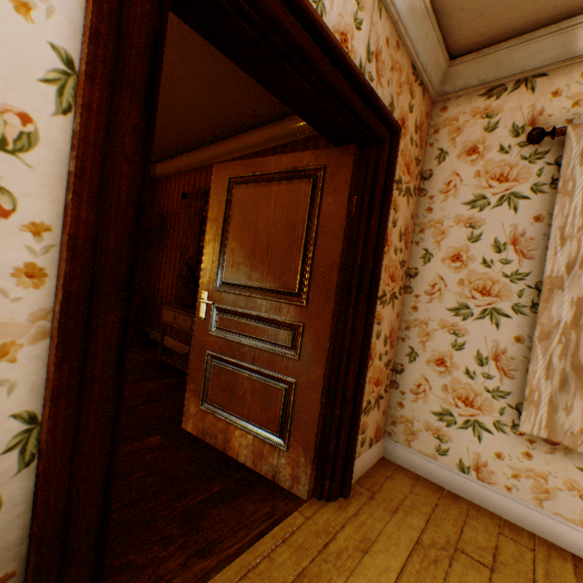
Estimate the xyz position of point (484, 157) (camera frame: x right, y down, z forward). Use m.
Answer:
(1.41, -0.99, 2.14)

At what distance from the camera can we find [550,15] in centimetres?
180

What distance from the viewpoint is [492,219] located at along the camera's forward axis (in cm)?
208

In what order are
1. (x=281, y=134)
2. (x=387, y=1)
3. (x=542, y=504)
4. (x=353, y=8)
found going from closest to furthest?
(x=353, y=8)
(x=387, y=1)
(x=542, y=504)
(x=281, y=134)

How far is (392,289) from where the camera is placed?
2227 mm

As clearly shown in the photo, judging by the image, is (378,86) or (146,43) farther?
(378,86)

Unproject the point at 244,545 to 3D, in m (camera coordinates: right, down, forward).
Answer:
(-0.24, 1.29, 1.49)

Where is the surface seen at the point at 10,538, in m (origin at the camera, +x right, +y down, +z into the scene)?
(-0.65, 0.58, 0.68)

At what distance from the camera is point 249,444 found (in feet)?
6.97

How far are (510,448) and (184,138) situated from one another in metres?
4.94

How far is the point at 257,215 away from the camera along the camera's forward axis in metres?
2.16

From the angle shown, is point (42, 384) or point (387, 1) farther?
point (387, 1)

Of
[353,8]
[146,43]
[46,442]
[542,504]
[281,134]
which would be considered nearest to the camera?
[46,442]

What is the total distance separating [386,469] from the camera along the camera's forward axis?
2.30 metres

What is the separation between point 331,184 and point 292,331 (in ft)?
3.25

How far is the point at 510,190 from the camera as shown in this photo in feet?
6.64

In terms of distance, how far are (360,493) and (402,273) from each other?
162cm

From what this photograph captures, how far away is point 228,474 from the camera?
78.9 inches

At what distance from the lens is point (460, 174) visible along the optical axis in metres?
2.23

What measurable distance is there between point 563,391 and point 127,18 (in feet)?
8.48

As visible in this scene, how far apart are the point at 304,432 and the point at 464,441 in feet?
3.94

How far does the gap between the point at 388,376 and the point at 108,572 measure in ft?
6.62

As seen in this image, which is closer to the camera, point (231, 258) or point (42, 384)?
point (42, 384)
